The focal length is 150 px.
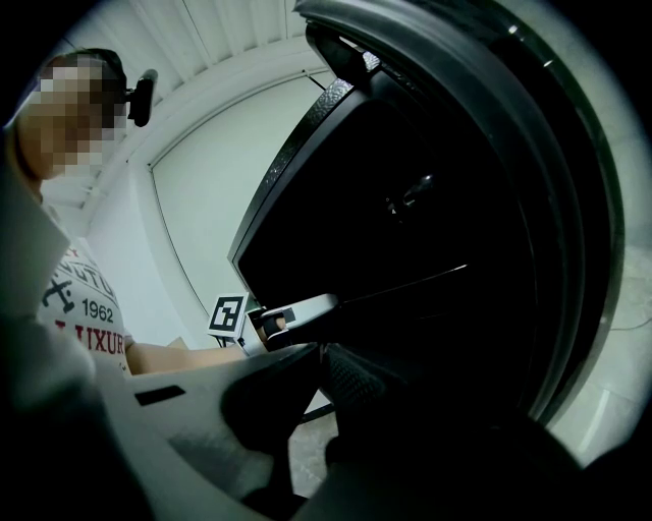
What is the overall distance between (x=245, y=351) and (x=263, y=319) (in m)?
0.048

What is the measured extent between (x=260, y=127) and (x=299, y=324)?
1.388m

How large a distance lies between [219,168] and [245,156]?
8.18 inches

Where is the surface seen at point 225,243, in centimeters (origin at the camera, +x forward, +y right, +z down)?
(89.2, -67.2, -14.3)

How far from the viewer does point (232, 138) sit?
2.819 feet

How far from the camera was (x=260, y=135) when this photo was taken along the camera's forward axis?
34.43 inches

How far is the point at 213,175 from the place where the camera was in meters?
0.862

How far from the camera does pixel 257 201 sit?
0.513 ft

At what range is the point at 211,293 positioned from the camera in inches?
35.35

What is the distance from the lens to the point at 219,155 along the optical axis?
0.857m

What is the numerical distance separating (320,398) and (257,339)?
93.8 centimetres

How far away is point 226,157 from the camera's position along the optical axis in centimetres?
86.3

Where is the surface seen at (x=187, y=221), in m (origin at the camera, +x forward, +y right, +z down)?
(0.862, -1.015, -0.320)

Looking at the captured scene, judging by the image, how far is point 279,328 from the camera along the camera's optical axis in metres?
0.193

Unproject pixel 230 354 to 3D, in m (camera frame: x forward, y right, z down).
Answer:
(0.164, -0.127, 0.116)

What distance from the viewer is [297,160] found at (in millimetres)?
111
